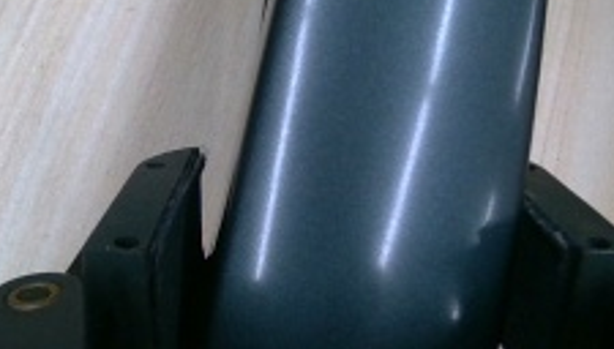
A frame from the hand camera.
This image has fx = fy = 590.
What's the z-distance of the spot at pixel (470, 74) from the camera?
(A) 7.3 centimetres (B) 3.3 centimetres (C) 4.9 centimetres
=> A
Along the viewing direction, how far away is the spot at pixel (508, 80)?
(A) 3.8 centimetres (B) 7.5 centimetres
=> B
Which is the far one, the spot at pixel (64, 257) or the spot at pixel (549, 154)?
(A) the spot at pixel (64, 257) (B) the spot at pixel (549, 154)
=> B
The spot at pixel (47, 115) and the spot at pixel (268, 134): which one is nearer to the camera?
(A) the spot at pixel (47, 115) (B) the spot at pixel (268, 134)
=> B
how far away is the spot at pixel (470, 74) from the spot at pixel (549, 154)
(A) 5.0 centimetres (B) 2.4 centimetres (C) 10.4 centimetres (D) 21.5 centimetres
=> C
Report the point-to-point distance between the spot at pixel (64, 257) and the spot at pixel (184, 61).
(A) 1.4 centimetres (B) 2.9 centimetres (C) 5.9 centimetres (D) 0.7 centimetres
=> C
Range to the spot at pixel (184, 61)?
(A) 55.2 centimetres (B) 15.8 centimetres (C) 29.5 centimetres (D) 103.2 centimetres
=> B
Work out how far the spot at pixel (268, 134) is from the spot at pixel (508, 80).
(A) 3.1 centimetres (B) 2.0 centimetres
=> A
